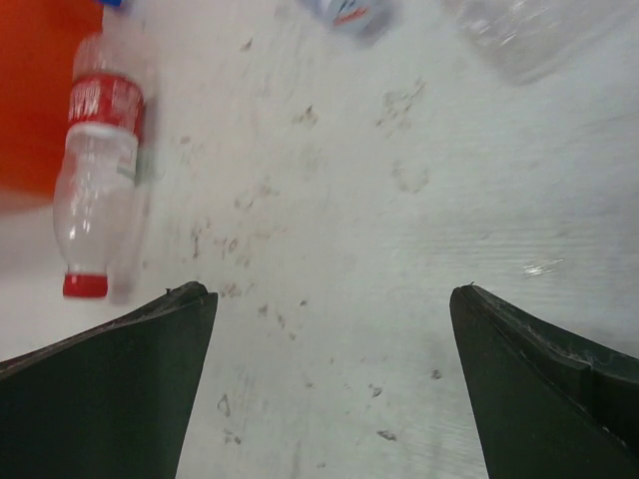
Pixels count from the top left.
(1) What's the distance to the point at [445, 33] from the camera position?
Solution: That's 25 cm.
(2) What distance is there between the point at [307, 144] and the point at [240, 393]?
Solution: ~18 cm
(3) What margin of depth does the point at [84, 97] have over the point at [495, 174]?
Solution: Around 14 cm, I think.
(4) Check whether the distance from the camera to the point at [307, 144] is below 60 cm. Yes or no?
Solution: yes
(5) Figure out whether the point at [240, 393] or the point at [97, 190] is nearer the camera.
Solution: The point at [240, 393] is the nearer one.
(6) What is the distance between the camera and the point at [531, 259]?
Solution: Looks like 21 cm.
(7) Based on this photo, what's the distance between the point at [495, 174] and the point at [97, 190]?
Solution: They're about 31 cm apart.
(8) How far apart, point to point, are the point at [531, 259] and the point at [445, 33]?
Solution: Approximately 14 cm.
